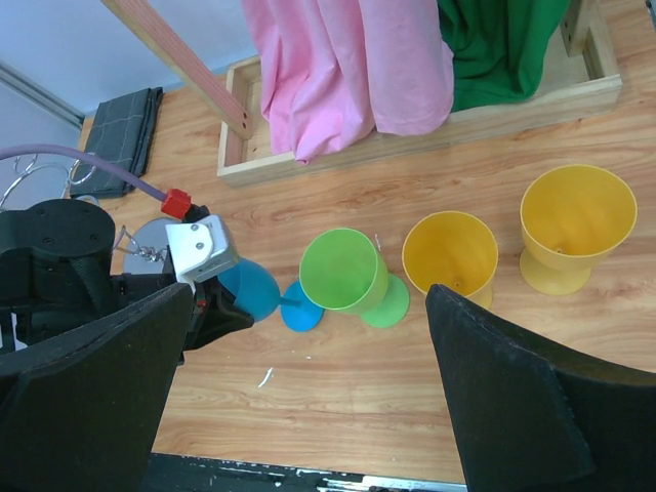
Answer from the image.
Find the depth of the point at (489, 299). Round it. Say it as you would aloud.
Forty-seven centimetres.

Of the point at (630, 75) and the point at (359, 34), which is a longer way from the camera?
The point at (630, 75).

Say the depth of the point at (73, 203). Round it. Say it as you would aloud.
Twenty-nine centimetres.

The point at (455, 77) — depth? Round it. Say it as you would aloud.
Fifty-seven centimetres.

